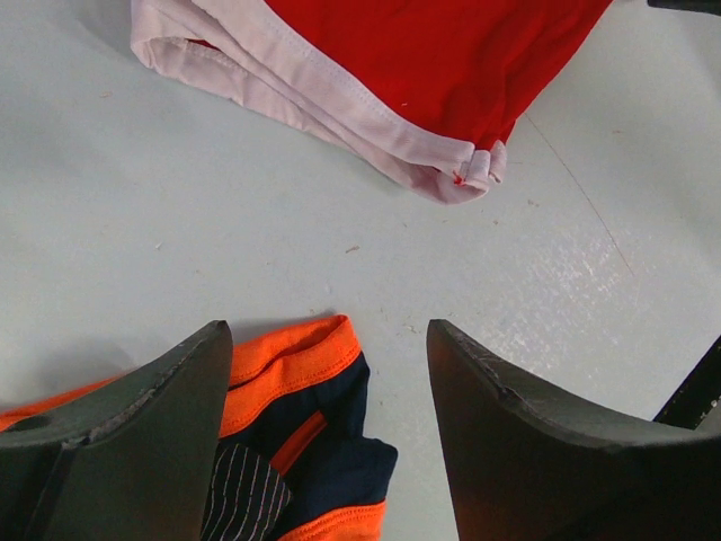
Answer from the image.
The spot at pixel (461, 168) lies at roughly 9 in from the camera.
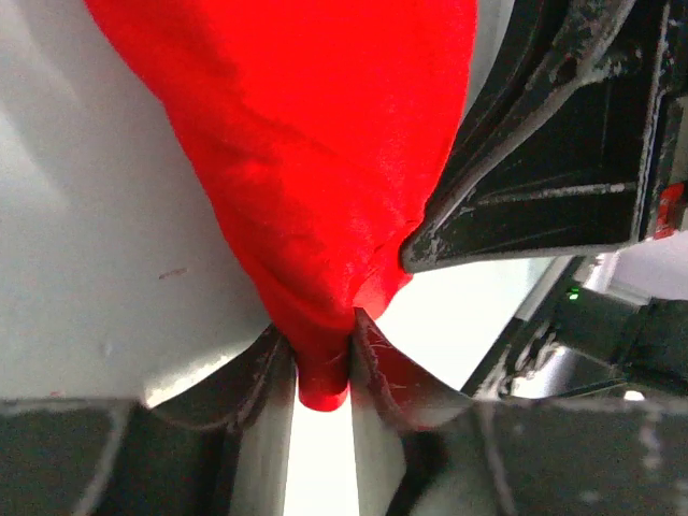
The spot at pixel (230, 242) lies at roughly 5 in from the camera.
